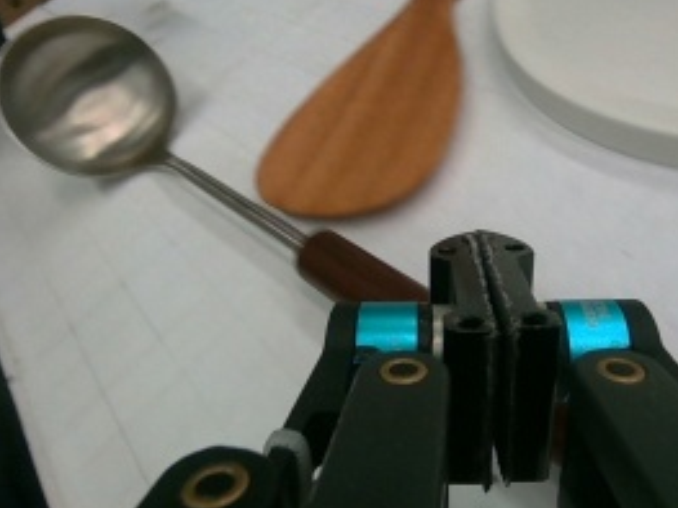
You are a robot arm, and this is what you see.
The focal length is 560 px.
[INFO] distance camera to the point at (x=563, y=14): 0.191 m
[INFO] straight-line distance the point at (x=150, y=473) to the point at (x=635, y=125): 0.168 m
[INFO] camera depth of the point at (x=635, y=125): 0.148 m
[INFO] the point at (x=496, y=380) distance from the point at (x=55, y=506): 0.153 m
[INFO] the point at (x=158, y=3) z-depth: 0.405 m
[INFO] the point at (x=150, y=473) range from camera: 0.165 m
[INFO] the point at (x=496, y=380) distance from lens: 0.075 m
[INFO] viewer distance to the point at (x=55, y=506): 0.173 m
